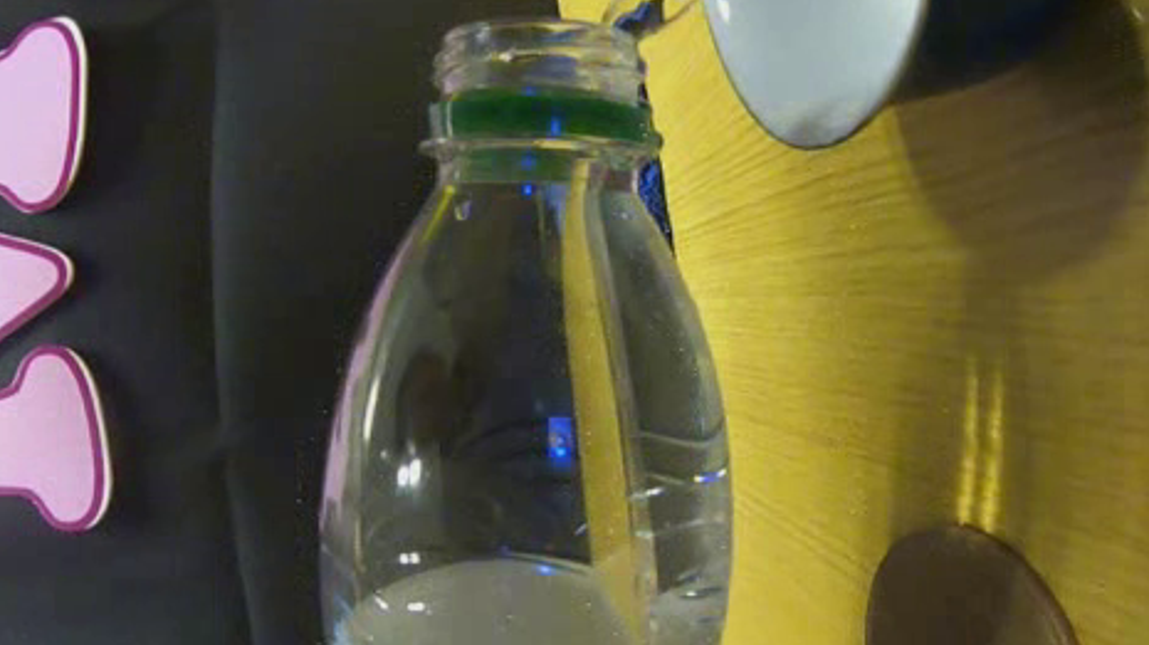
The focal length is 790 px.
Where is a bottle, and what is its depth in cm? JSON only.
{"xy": [530, 468], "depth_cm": 9.2}
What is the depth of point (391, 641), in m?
0.097
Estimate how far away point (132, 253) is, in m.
0.415
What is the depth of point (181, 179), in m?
0.420
